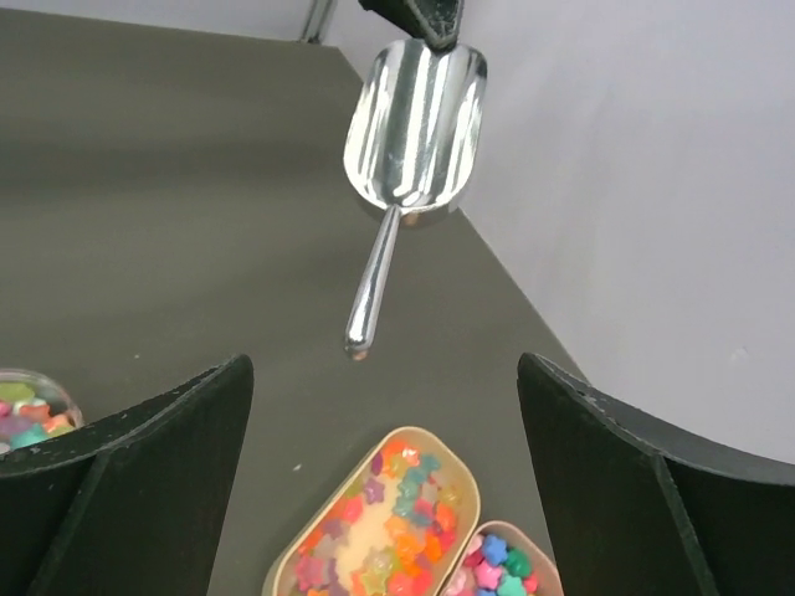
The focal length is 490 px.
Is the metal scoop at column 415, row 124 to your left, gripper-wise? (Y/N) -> N.
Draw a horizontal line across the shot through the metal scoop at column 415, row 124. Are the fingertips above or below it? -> Below.
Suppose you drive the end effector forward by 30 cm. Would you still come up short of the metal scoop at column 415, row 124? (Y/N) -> N.
